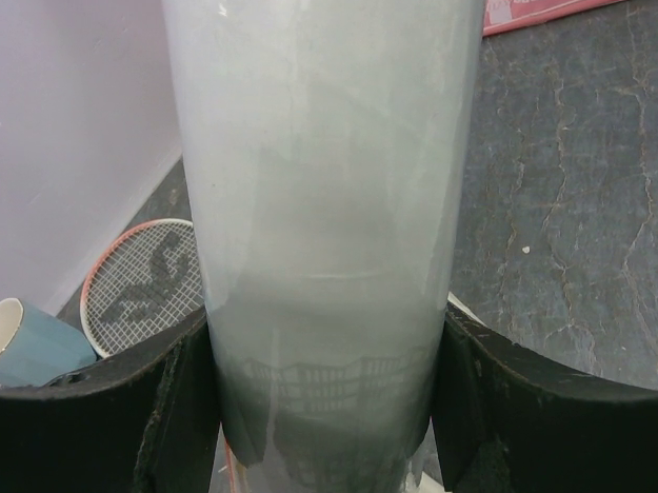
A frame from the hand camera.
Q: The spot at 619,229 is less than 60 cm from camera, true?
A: yes
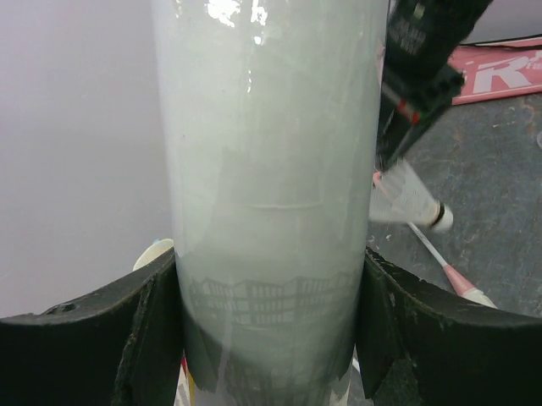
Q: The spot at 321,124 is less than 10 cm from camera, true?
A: yes
